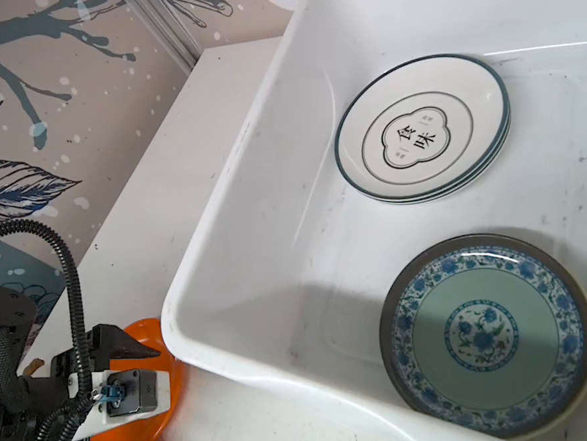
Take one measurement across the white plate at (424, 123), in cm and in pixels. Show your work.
True size ≈ 18.0 cm
Opposite edges: (337, 160), (507, 98)
Apparent size = √((507 − 337)² + (160 − 98)²) = 181 px
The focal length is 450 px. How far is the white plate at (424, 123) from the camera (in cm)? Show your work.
Distance from the camera = focal length × true size ÷ apparent size = 450 × 18.0 ÷ 181 = 44.8 cm
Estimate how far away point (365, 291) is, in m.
0.44
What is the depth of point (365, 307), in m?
0.43
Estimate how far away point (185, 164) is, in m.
0.71
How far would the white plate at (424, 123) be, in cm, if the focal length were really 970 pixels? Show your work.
Distance from the camera = focal length × true size ÷ apparent size = 970 × 18.0 ÷ 181 = 96.5 cm
